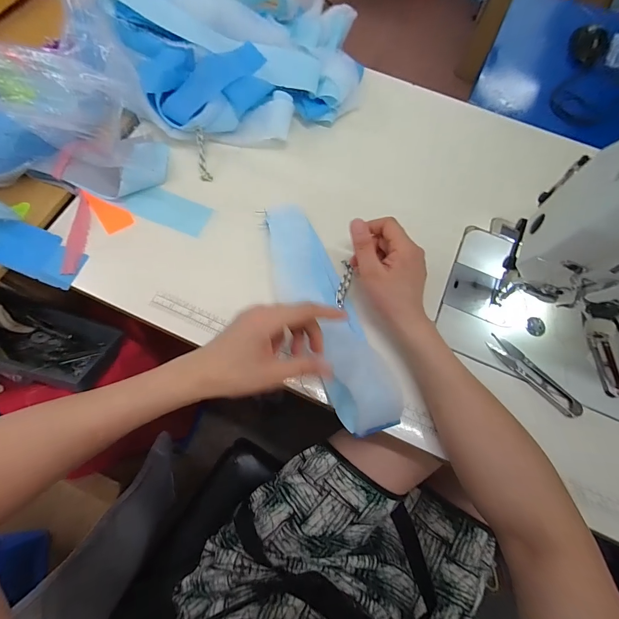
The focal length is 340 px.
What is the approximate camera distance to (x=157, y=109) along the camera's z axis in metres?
0.453

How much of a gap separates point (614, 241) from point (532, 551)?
0.263 meters

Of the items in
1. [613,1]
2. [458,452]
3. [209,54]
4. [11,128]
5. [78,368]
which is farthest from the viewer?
[613,1]

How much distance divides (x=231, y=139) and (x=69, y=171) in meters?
0.215

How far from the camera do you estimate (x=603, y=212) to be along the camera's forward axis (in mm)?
237

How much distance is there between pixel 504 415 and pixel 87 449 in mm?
372

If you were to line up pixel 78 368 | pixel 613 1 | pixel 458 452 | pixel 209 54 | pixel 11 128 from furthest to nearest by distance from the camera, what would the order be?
pixel 613 1, pixel 78 368, pixel 209 54, pixel 11 128, pixel 458 452

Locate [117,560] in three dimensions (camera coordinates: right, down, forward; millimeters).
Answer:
(-284, 372, 498)

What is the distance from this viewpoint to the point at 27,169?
1.430ft

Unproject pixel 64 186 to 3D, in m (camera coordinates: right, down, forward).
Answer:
(-0.320, -0.160, 0.440)

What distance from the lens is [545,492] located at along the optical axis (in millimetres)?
298

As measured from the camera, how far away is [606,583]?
0.267 m

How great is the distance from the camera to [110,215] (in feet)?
1.439

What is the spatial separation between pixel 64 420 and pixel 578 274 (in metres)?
0.430

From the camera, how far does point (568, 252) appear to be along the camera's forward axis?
10.79 inches

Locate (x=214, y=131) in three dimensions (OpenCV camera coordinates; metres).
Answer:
(-0.133, -0.249, 0.471)

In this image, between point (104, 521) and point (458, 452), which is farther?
point (104, 521)

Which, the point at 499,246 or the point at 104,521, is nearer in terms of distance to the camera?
the point at 499,246

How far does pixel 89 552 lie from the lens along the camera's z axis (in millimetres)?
465

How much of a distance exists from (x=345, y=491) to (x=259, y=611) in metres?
0.154

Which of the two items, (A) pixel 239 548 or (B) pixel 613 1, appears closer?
(A) pixel 239 548

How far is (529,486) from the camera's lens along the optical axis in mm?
301

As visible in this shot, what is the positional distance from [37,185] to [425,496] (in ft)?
2.273
